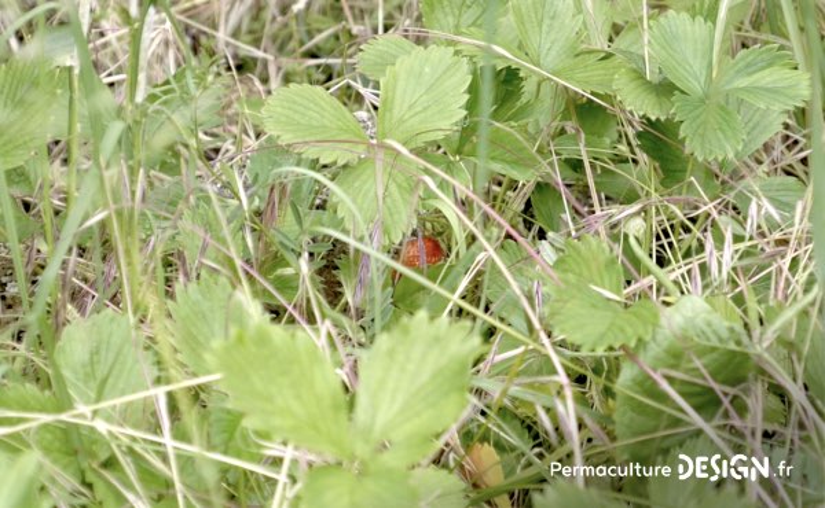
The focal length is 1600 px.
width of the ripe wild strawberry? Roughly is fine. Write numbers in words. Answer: one centimetre
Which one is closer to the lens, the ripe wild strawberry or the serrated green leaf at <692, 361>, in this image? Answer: the serrated green leaf
